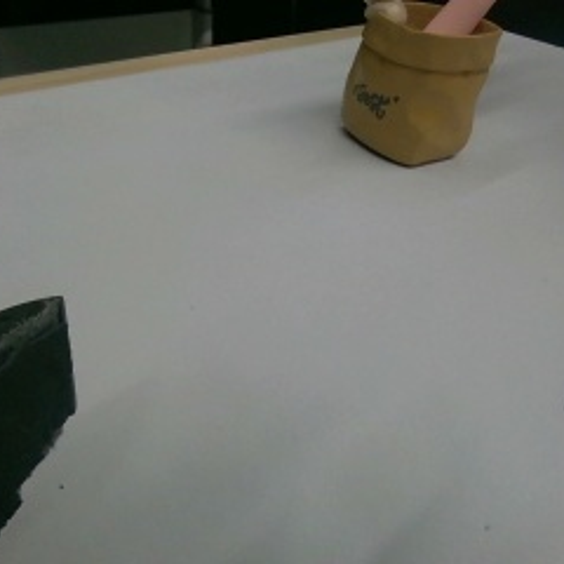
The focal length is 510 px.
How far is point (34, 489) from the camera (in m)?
0.143
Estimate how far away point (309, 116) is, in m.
0.363
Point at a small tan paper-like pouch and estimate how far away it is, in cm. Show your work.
Position in the image: (419, 74)
Edge pixels: (392, 158), (432, 32)
Size in pixels = sqrt((432 - 392)^2 + (158 - 32)^2) = 132 px
True size: about 7.2 cm
Distance = focal length * true size / size in pixels = 510 * 7.2 / 132 = 27.8 cm
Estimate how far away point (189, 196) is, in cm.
27.1
